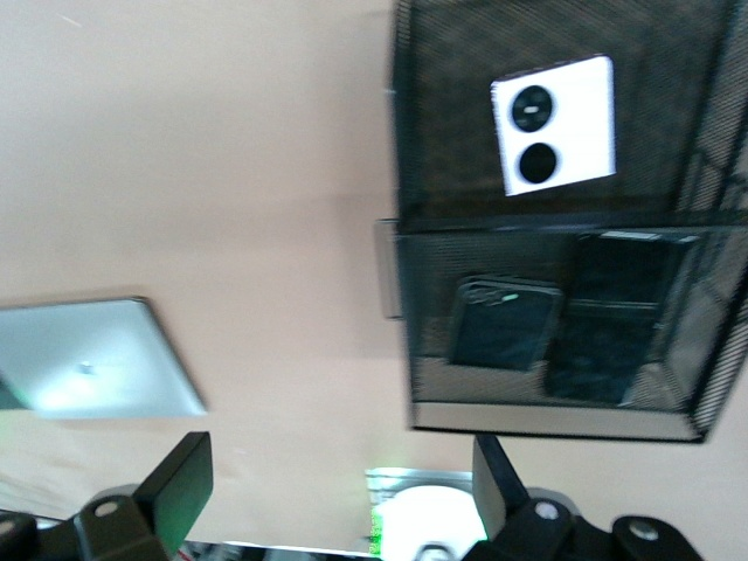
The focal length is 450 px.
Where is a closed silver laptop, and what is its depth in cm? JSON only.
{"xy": [101, 358], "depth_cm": 63.3}
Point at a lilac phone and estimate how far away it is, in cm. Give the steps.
Location: (554, 124)
Endpoints: (498, 137), (612, 114)
Span in the image = sqrt((612 - 498)**2 + (137 - 114)**2) = 116 px
True span ~ 7.7 cm
Distance from the camera = focal length * true span / span in the image = 450 * 7.7 / 116 = 29.9 cm
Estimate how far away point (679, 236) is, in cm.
29.0
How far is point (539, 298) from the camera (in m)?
0.33
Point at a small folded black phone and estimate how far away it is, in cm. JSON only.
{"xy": [504, 324], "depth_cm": 34.8}
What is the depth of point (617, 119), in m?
0.38
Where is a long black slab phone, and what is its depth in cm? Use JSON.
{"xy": [609, 326], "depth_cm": 33.6}
